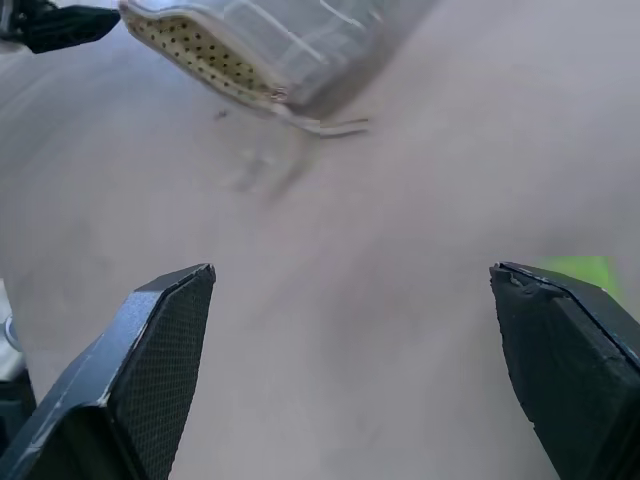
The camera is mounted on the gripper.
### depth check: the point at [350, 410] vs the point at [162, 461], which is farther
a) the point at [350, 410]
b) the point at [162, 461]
a) the point at [350, 410]

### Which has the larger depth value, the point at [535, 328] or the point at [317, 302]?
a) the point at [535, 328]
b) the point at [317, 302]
b) the point at [317, 302]

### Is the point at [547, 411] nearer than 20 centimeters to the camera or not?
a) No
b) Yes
b) Yes

